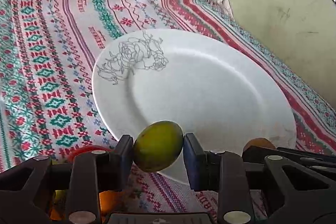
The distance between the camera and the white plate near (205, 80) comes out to 0.276 m.
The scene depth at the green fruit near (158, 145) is 0.139 m.
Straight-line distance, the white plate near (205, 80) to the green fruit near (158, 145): 0.149 m.
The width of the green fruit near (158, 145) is 0.033 m.
